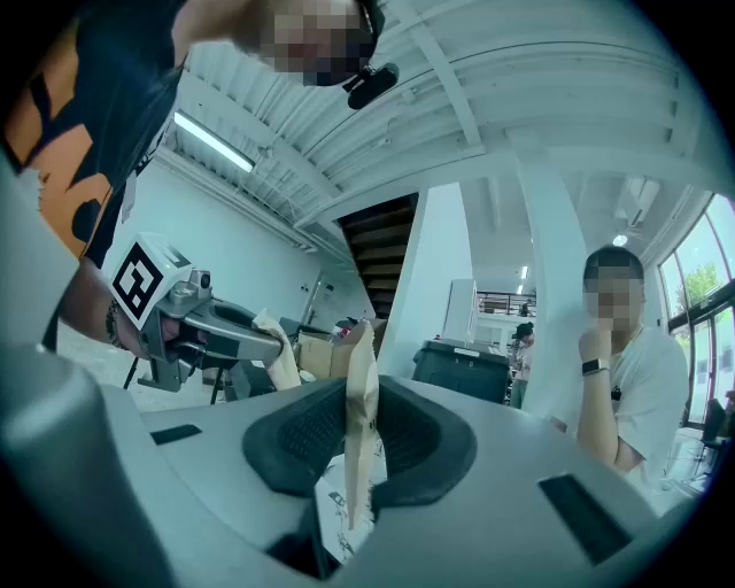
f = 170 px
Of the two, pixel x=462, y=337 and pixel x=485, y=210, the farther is pixel x=485, y=210.
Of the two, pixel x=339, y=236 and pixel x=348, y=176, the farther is pixel x=339, y=236.
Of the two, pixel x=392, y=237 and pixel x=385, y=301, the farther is pixel x=385, y=301.
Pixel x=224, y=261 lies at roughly 7.5 ft from the camera.
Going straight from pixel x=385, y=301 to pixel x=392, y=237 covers 3.3 ft.
